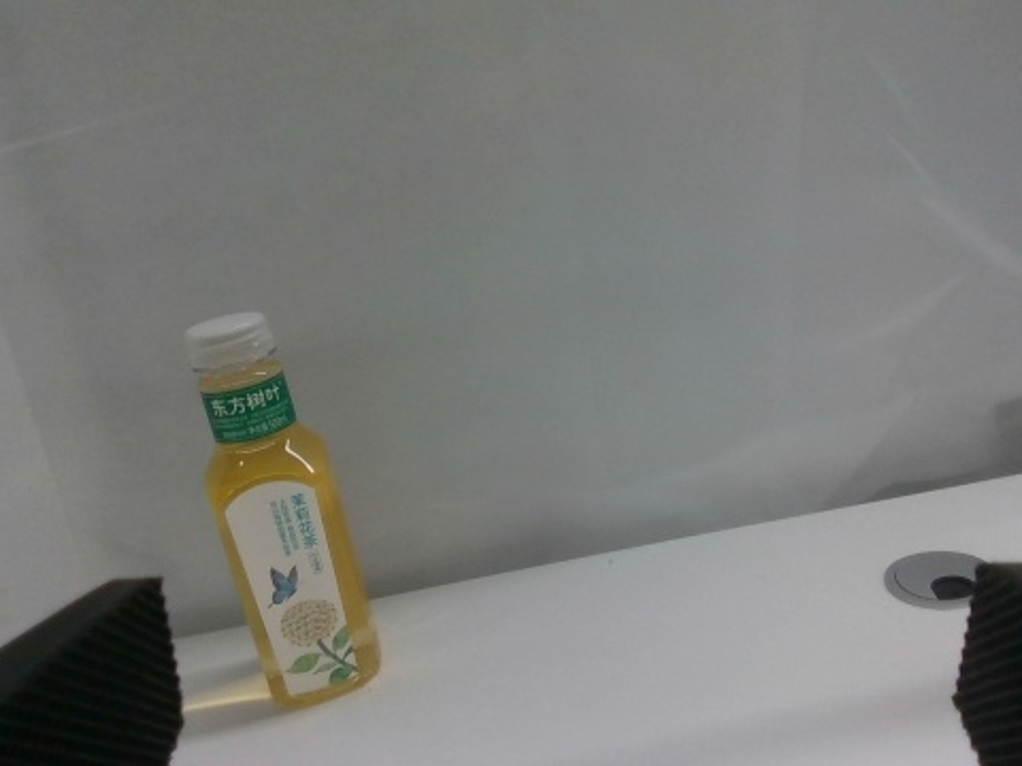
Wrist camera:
> In image pixels, stepping by dx = x of the round grey grommet minus x of the bottle near column 271, row 479 moves you which way, right or left?
Right
> If I put my fingers on the right side of the bottle near column 271, row 479, from the camera's view, are they between the bottle near column 271, row 479 and the round grey grommet?
Yes
